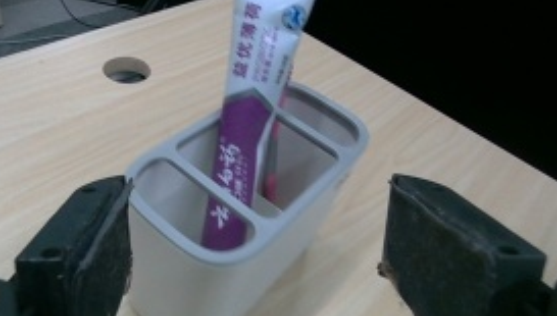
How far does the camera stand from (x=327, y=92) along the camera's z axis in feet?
1.662

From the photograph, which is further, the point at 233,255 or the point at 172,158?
the point at 172,158

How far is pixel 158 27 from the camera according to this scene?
52.6 cm

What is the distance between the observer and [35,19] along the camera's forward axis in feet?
4.999

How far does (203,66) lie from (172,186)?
28.8cm

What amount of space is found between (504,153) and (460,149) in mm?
53

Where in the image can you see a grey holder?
(241, 235)

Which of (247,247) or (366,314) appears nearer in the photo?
(247,247)

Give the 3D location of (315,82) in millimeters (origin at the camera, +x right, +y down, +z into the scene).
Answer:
(40, -85, 514)

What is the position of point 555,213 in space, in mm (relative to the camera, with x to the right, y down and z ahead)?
(260, 53, 451)

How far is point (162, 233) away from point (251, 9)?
122mm

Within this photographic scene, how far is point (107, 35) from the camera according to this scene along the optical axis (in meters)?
0.485

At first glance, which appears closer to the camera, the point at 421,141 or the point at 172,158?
the point at 172,158

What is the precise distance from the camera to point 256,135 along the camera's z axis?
0.252 metres

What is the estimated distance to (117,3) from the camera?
1.618m

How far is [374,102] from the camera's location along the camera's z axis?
1.683 feet

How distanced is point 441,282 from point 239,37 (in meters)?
0.181

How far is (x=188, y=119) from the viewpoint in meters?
0.418
